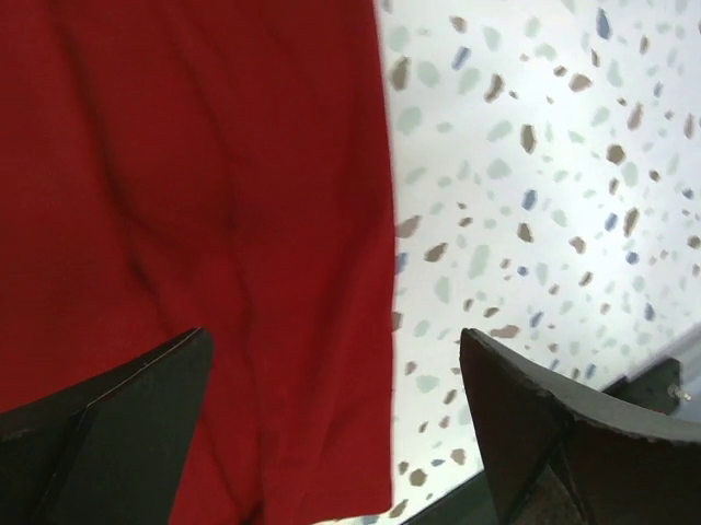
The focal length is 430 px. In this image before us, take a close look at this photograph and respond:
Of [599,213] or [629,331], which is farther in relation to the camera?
[629,331]

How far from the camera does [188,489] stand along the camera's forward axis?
26.1cm

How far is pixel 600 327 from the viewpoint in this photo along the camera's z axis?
0.40m

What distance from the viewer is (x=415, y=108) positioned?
269 mm

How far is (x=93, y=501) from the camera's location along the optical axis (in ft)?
0.27

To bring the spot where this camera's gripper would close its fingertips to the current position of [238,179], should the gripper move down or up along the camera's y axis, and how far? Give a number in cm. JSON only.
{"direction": "up", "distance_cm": 7.2}

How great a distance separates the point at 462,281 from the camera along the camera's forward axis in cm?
31.9

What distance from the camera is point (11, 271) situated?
19.8 centimetres

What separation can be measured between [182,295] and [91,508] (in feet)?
0.53

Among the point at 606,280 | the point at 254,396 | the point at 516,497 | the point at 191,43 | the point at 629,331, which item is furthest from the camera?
the point at 629,331

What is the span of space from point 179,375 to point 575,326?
14.30 inches

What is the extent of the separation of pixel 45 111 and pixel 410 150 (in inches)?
7.67

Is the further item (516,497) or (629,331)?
(629,331)

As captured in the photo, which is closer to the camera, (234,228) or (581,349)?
(234,228)

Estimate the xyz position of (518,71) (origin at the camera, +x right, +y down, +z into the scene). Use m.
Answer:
(0.111, -0.135, 0.293)

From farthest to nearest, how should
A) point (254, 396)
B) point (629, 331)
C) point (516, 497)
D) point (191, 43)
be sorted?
point (629, 331), point (254, 396), point (191, 43), point (516, 497)

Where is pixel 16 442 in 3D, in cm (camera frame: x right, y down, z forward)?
(-5.0, 2.6, 6.2)

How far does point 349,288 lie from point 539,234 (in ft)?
0.55

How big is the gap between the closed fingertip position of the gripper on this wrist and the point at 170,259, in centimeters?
12.4

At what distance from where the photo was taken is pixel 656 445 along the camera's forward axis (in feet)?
0.17

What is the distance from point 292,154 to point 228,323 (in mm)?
103

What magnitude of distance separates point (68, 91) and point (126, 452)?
0.18 m

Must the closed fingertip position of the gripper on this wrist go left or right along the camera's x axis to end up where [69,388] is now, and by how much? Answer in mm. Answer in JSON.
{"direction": "left", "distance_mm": 53}

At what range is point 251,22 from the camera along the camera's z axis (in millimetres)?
216

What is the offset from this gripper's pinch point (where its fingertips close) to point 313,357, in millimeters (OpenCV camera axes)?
(-20, 34, 126)

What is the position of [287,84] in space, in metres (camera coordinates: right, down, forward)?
(-0.038, -0.098, 0.230)

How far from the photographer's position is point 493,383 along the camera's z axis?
4.45 inches
